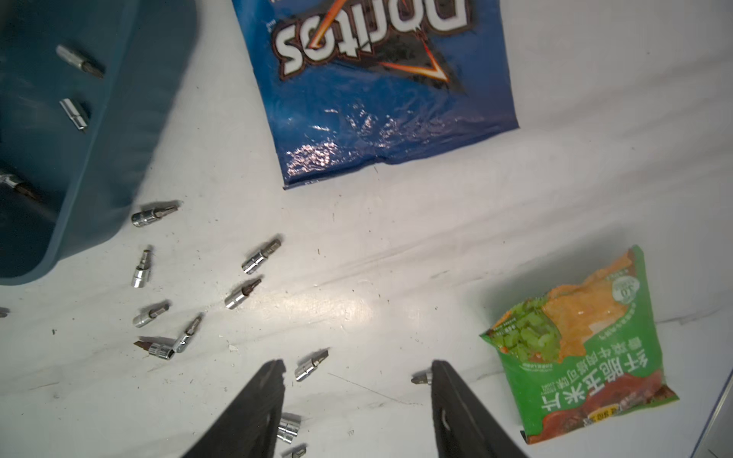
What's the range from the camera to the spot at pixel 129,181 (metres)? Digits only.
0.195
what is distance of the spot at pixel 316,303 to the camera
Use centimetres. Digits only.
23.4
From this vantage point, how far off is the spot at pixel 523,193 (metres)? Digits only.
0.205
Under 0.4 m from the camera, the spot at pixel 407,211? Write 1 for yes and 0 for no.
1
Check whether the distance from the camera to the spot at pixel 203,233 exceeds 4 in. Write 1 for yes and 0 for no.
1
